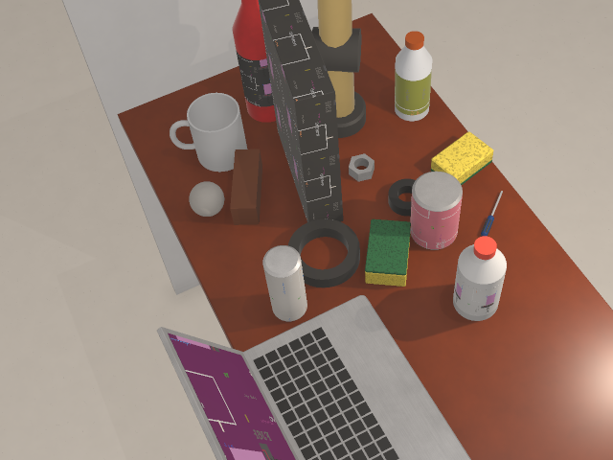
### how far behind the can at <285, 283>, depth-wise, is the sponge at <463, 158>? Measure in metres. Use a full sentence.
The camera's distance to the sponge at <463, 158> is greater than its distance to the can at <285, 283> by 0.21 metres.

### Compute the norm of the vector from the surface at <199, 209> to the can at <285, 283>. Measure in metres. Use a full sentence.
distance from the surface at <199, 209> to the can at <285, 283> is roughly 0.25 metres

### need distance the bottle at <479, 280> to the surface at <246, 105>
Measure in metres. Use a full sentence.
The distance separating the bottle at <479, 280> and the surface at <246, 105> is roughly 0.56 metres.

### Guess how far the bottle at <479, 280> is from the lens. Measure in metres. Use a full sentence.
The bottle at <479, 280> sits 1.19 metres from the camera.

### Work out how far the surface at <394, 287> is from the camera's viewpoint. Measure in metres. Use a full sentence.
From the viewpoint of this photo, the surface at <394, 287> is 1.32 metres away.

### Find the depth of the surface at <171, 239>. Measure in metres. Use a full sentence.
The depth of the surface at <171, 239> is 2.12 metres.

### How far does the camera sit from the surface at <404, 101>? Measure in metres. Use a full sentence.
From where the picture was taken, the surface at <404, 101> is about 1.47 metres away.

